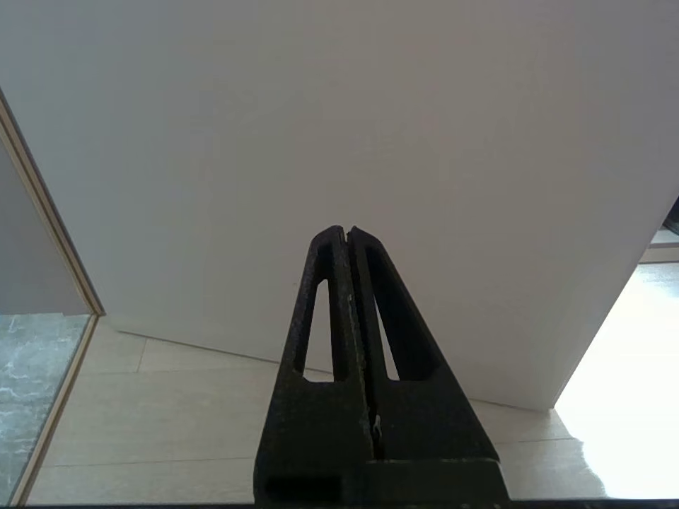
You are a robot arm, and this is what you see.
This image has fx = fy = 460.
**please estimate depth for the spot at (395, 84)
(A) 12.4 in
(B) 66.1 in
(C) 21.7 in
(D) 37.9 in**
C

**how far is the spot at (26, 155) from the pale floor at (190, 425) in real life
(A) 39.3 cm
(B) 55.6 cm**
B

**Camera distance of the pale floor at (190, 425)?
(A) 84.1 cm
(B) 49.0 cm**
A

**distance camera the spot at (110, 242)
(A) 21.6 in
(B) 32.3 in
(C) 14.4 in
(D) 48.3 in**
B

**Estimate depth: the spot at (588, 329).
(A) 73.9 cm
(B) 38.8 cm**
A

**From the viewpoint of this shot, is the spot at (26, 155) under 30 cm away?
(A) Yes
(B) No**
B

